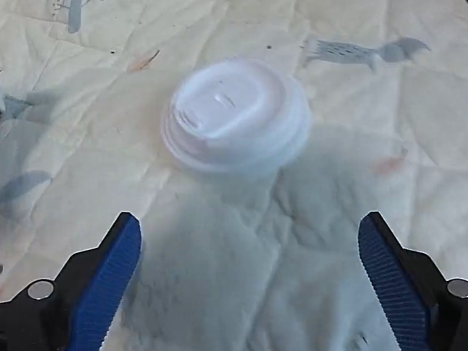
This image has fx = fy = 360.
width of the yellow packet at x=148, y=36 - Yellow packet not visible.
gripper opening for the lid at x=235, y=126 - 0.089 m.
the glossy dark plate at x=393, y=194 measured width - Glossy dark plate not visible.
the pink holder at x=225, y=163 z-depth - Not in view.
